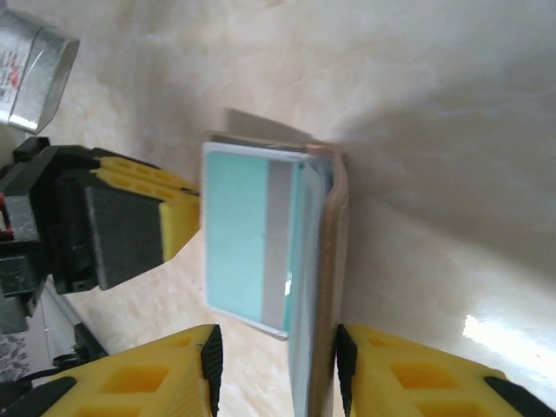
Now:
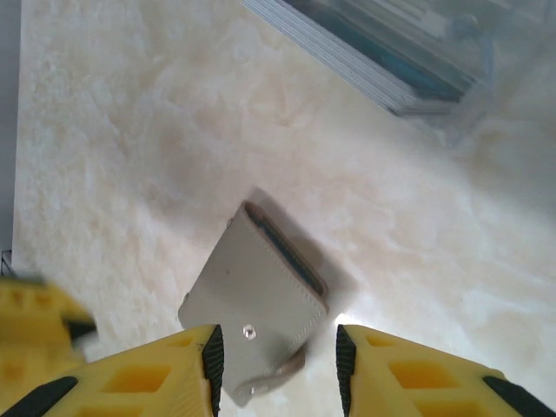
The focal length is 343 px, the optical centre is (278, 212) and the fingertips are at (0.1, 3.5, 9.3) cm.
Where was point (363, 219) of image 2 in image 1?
[392, 89]
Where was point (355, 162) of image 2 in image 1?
[372, 16]
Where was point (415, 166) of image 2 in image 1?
out of view
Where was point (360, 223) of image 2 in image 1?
[388, 97]
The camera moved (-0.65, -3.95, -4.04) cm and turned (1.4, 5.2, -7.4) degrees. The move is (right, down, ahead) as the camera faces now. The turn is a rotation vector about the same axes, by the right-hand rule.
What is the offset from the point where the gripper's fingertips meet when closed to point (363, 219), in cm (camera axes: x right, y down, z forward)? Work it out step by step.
In image 1: (392, 89)
Lens distortion: small
With the camera's turn undone = (392, 89) rotated by (-1.4, -5.2, 7.4) degrees = (371, 115)
Disparity in y = 115 - 219 = -104 px
Pixels from centre = 115 - 212 = -97 px
Depth = (focal length · move down - pixels from centre · move ahead) / disparity = (343 · (-3.95) - (-97) · (-4.04)) / (-104) = (-1354.85 - 391.88) / (-104) = -1746.73 / (-104) = 16.8 cm
Right of the camera = (x - centre x) · depth / focal length = (363 - 278) · 16.8 / 343 = 4.2 cm
Down from the camera = (y - centre y) · depth / focal length = (219 - 212) · 16.8 / 343 = 0.3 cm
Offset = (right, down, depth) - fingertips = (4.2, 0.3, 16.8) - (0.1, 3.5, 9.3) = (4.1, -3.2, 7.5) cm
Between the fingers? no
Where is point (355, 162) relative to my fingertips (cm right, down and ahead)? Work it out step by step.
In image 1: (372, 16)
Lens distortion: small
With the camera's turn undone = (372, 16) rotated by (-1.4, -5.2, 7.4) degrees = (361, 43)
Disparity in y = 43 - 162 = -119 px
Pixels from centre = 43 - 212 = -169 px
Depth = (focal length · move down - pixels from centre · move ahead) / disparity = (343 · (-3.95) - (-169) · (-4.04)) / (-119) = (-1354.85 - 682.76) / (-119) = -2037.61 / (-119) = 17.1 cm
Right of the camera = (x - centre x) · depth / focal length = (355 - 278) · 17.1 / 343 = 3.8 cm
Down from the camera = (y - centre y) · depth / focal length = (162 - 212) · 17.1 / 343 = -2.5 cm
Offset = (right, down, depth) - fingertips = (3.8, -2.5, 17.1) - (0.1, 3.5, 9.3) = (3.7, -6.0, 7.8) cm
Between the fingers? no
